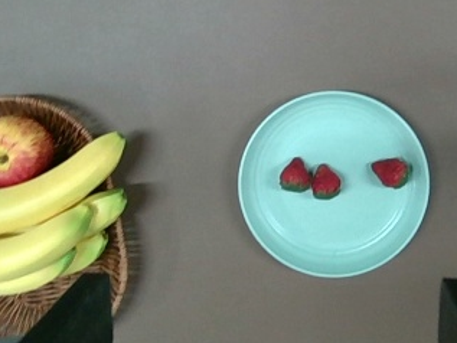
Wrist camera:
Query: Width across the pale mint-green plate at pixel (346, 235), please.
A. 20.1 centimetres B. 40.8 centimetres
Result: A.
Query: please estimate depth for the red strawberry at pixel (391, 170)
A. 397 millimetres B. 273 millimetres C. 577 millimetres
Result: C.
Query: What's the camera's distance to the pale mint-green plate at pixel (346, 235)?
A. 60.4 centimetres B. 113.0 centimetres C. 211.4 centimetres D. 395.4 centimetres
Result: A.
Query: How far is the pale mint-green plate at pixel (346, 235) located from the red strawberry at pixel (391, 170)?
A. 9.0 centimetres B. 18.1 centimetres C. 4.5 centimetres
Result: A.
